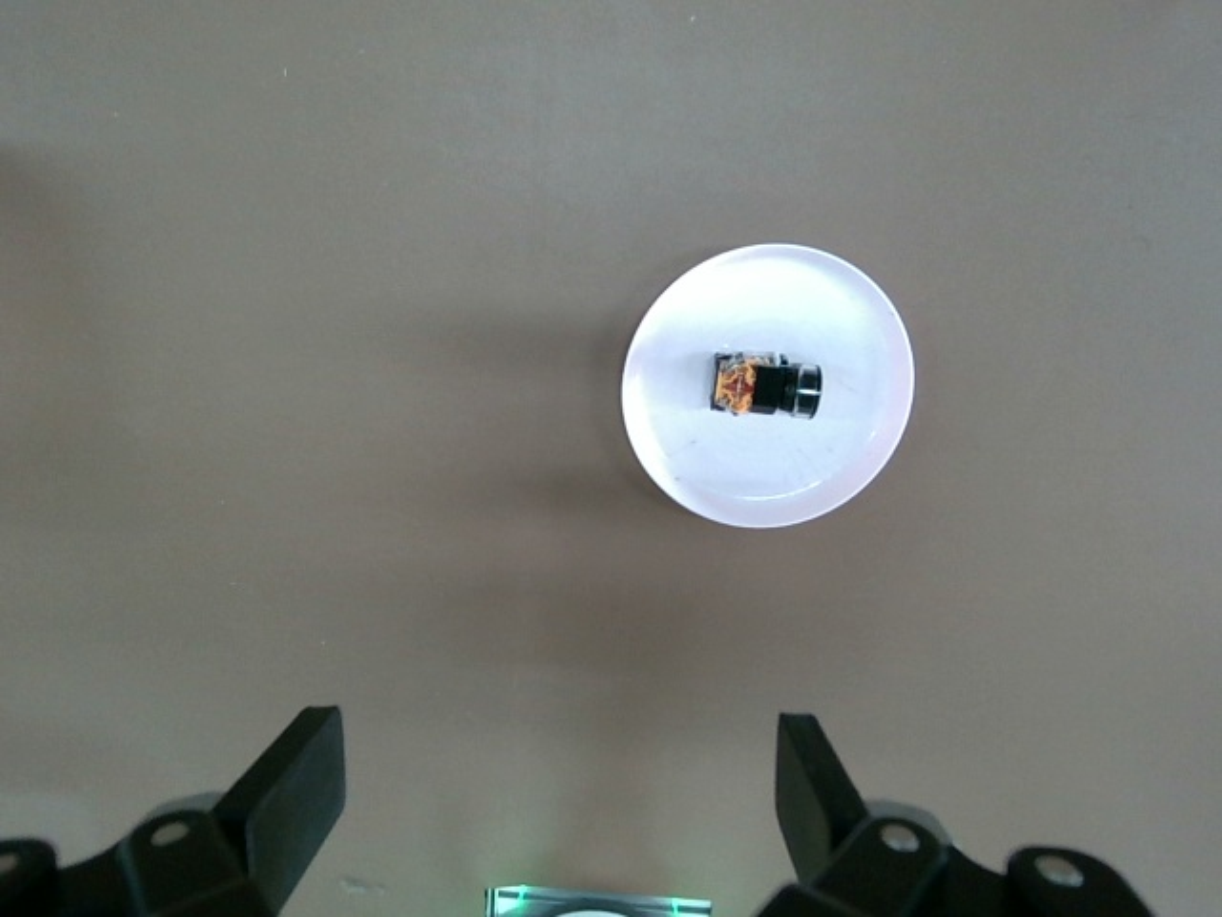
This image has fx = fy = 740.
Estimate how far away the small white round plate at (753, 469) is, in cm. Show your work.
Physical span ≈ 18.5 cm
Opposite edges: (663, 490), (871, 281)
Span in the image = √((871 - 663)² + (490 - 281)²) = 295 px
Distance = focal length · physical span / span in the image = 740 · 18.5 / 295 = 46.4 cm
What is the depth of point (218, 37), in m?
0.426
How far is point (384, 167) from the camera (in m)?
0.448
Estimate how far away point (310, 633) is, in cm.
55.7
